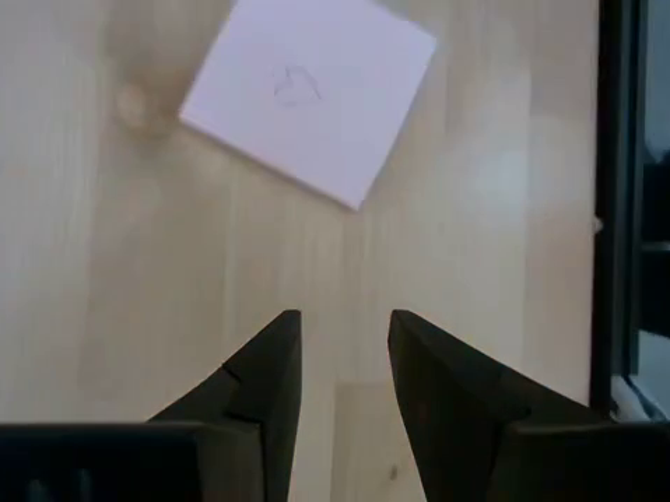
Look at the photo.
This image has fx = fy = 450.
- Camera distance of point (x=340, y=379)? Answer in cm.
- 17.6cm.
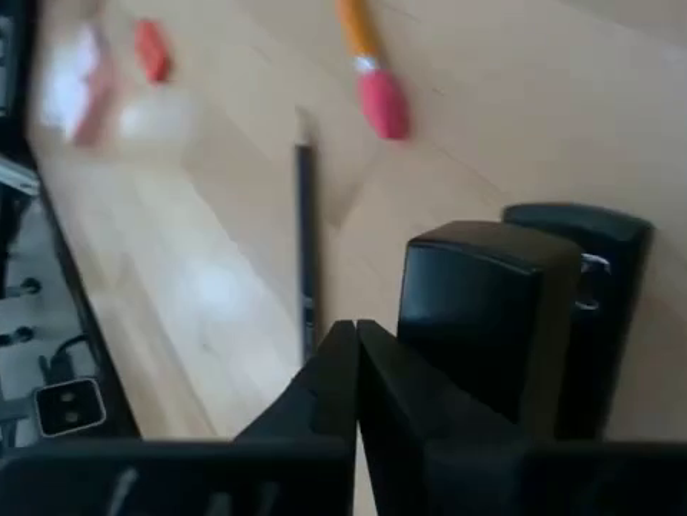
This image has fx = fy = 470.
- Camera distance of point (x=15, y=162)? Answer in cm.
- 53.9cm.
